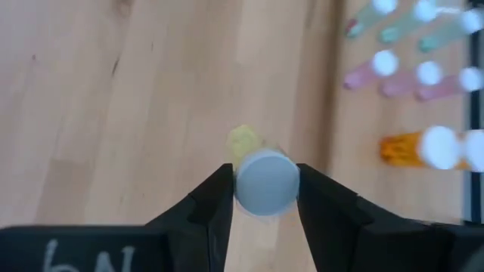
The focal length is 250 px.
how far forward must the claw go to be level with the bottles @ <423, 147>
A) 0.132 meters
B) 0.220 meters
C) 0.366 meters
A) 0.132 meters
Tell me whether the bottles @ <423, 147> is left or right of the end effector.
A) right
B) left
A) right
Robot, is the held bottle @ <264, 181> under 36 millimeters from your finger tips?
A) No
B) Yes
B) Yes
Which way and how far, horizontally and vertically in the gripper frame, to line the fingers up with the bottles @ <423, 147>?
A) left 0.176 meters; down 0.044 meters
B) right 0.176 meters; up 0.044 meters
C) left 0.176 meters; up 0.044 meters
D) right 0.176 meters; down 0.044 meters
D) right 0.176 meters; down 0.044 meters
